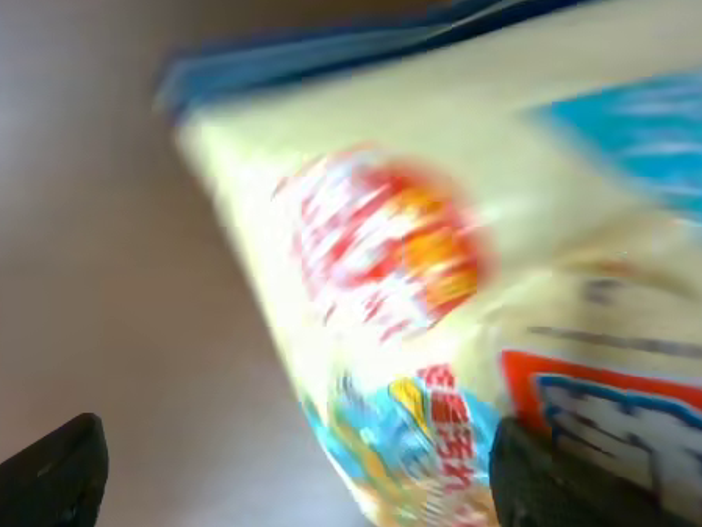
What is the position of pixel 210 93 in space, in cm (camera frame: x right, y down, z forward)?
(-3.1, -3.7, 10.8)

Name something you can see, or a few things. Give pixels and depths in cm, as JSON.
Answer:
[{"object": "packet", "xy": [474, 243], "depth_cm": 8.9}]

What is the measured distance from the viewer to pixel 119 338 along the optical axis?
13.7 centimetres

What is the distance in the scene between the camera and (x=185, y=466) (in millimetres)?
155

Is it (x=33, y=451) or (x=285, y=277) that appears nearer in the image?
(x=33, y=451)

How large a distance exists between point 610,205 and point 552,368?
27mm

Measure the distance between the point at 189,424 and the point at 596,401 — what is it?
0.366ft

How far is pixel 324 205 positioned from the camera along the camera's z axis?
99 mm

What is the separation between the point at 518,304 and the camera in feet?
0.293

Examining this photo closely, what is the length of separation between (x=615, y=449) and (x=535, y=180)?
4.3cm

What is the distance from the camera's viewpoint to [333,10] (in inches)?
3.96

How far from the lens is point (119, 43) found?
0.106 m

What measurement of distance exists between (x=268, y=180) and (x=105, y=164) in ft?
0.149

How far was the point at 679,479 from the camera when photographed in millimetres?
75

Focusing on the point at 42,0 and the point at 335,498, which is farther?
the point at 335,498

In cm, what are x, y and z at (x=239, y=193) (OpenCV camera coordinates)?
(-2.4, -1.5, 10.7)

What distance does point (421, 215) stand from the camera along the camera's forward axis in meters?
0.091
